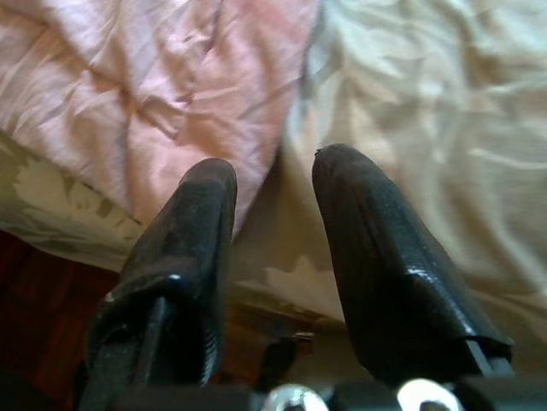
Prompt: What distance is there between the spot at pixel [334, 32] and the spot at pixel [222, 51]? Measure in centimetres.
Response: Approximately 5.5 cm.

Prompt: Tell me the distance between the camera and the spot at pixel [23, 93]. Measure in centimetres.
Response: 16.4 cm, roughly.

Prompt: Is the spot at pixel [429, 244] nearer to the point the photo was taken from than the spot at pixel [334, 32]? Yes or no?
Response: yes

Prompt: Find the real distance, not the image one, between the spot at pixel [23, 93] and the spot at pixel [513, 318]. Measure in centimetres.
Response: My estimate is 24.9 cm.

